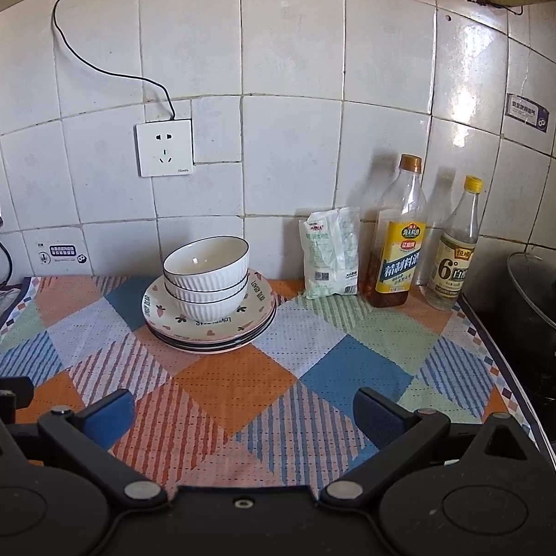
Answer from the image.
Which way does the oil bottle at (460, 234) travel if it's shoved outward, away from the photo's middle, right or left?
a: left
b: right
b: right

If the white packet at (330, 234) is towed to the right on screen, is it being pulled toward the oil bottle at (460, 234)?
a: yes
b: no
a: yes

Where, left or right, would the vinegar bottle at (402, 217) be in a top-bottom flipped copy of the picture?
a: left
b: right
b: right

